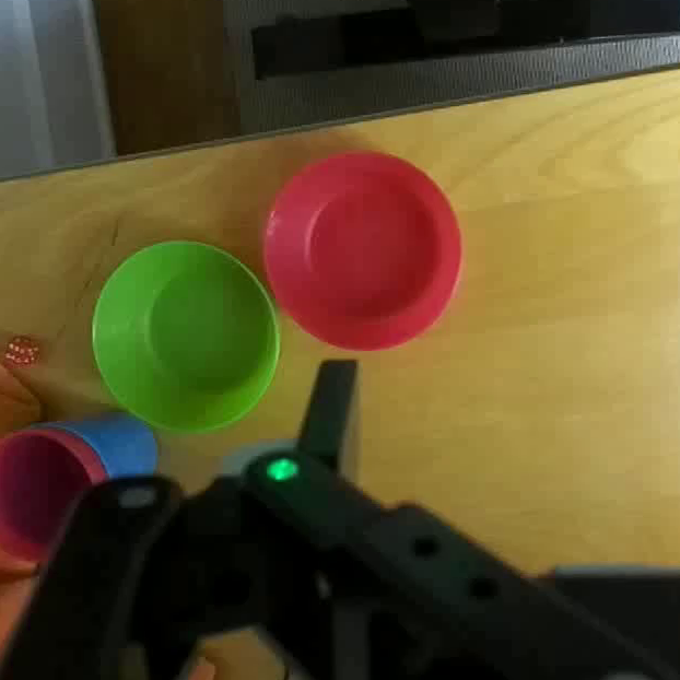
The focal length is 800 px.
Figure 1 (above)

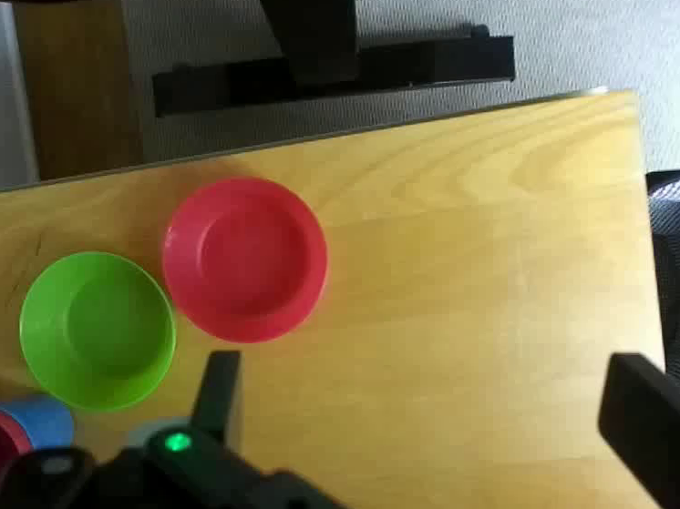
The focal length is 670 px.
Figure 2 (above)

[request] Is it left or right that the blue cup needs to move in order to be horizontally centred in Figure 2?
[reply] Right
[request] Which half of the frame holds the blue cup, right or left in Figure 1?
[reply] Left
